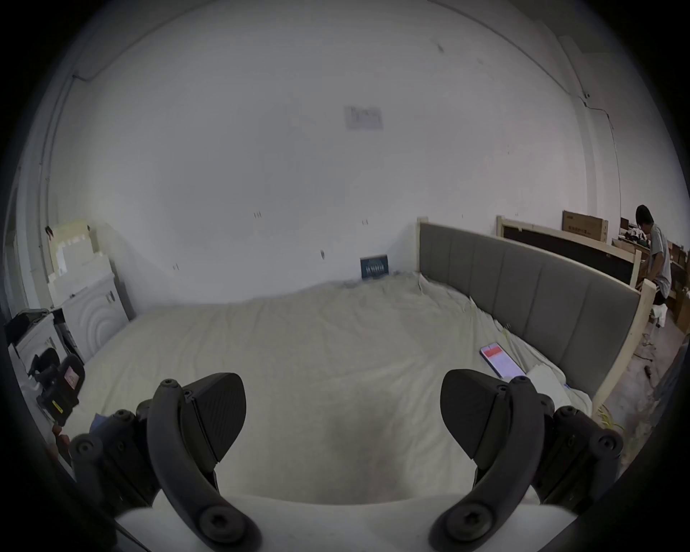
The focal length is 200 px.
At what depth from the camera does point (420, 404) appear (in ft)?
1.321

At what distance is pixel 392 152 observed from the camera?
1.055 meters

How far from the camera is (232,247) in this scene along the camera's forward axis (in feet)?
3.520

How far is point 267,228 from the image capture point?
107.9cm

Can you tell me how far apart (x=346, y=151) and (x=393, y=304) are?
2.828ft

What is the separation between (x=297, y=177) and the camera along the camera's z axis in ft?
3.350

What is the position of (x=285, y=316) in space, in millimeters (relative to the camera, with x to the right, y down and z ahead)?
(-268, 176, 877)

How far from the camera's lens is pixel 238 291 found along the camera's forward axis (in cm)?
115.3

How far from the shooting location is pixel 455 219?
1.259 m

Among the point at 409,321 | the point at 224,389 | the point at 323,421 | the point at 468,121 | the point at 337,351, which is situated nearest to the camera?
the point at 224,389

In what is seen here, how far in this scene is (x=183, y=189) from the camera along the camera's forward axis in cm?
89.9

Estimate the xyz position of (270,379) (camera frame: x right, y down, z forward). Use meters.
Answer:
(-0.220, 0.300, 0.523)

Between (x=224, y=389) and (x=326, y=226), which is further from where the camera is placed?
(x=326, y=226)

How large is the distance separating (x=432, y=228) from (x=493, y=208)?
0.832m

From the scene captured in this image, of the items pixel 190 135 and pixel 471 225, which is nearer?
pixel 190 135

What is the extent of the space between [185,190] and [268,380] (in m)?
1.165

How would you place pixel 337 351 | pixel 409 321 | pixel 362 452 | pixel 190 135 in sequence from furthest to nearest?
pixel 190 135 → pixel 409 321 → pixel 337 351 → pixel 362 452

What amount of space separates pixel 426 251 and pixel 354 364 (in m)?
0.780

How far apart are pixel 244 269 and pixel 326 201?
2.055 feet

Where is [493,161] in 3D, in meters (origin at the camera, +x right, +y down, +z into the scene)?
(1.162, -0.908, 1.160)

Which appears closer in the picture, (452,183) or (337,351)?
(337,351)

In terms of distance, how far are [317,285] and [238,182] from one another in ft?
2.519

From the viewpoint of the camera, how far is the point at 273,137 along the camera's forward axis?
0.917 meters
